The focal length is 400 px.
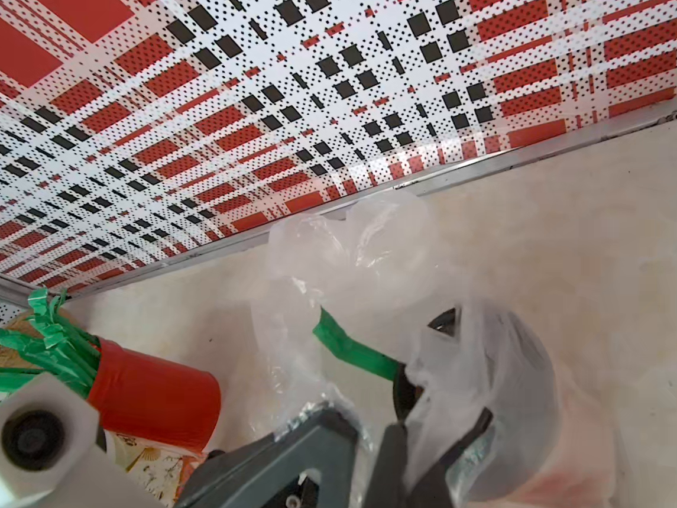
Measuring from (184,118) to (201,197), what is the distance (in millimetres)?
161

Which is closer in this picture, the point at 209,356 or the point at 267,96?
the point at 267,96

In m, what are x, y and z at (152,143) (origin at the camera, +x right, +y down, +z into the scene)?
(-0.241, -0.139, 0.564)

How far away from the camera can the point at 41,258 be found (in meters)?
0.83

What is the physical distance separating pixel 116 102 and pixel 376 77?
1.026 feet

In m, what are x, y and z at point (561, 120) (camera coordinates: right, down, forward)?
(0.272, -0.150, 0.440)

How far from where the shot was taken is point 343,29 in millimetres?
396

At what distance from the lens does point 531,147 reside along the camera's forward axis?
1.508ft

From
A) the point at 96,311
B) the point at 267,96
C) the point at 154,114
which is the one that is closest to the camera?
the point at 267,96

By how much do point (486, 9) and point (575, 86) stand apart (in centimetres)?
13.8

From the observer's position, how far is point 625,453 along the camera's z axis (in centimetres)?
28.4

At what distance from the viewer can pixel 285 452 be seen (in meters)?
0.14

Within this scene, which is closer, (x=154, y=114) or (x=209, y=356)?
(x=154, y=114)

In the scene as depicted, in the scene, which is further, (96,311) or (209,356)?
(96,311)

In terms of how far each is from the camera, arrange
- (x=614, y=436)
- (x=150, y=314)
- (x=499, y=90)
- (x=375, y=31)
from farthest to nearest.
(x=150, y=314) → (x=499, y=90) → (x=375, y=31) → (x=614, y=436)

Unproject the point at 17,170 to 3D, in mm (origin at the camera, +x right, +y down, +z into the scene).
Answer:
(-440, -112, 621)

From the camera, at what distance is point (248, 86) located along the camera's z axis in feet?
1.55

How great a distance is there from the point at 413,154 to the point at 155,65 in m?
0.32

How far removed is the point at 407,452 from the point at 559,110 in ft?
1.54

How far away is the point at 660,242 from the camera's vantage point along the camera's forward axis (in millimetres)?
325

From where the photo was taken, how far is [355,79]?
44.9 centimetres

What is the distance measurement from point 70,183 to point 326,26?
46.4 centimetres

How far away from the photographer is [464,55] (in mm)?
404
